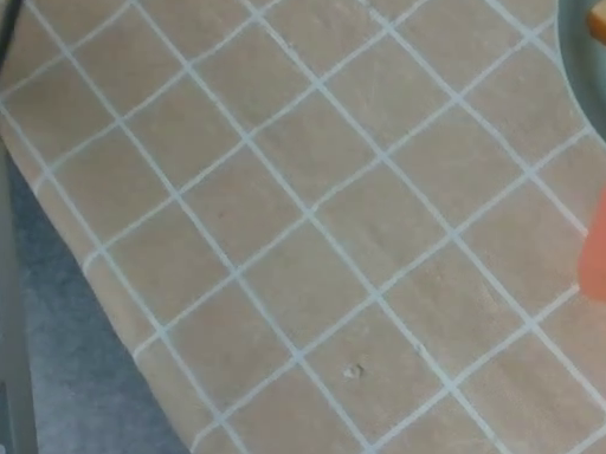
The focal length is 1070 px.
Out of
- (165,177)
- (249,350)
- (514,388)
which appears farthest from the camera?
(165,177)

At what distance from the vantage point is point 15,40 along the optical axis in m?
0.523

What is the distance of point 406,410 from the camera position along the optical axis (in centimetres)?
40.3

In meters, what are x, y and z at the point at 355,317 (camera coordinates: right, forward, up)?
(0.021, 0.423, -0.036)

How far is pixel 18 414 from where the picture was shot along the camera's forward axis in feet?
1.935

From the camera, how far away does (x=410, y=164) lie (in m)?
0.443

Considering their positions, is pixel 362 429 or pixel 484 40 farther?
pixel 484 40

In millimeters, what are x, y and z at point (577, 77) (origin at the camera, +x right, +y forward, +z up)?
(107, 422, 59)

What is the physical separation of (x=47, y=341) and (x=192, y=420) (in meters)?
0.944

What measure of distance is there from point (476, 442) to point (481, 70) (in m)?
0.158

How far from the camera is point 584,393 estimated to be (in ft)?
1.275

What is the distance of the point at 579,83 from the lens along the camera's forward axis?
0.420 m

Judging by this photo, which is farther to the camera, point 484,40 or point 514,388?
point 484,40

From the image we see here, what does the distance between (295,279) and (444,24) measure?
0.424 feet

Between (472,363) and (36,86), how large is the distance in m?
0.245

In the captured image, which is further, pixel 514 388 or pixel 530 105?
pixel 530 105

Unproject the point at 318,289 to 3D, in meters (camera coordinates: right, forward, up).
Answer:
(0.006, 0.432, -0.025)

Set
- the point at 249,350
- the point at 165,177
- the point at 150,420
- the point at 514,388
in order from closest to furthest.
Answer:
the point at 514,388
the point at 249,350
the point at 165,177
the point at 150,420

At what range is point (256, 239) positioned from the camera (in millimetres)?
448

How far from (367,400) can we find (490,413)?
0.047 m

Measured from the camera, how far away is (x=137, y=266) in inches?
18.03

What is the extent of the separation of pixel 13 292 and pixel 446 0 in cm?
25.9

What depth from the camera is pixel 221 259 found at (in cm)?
44.9
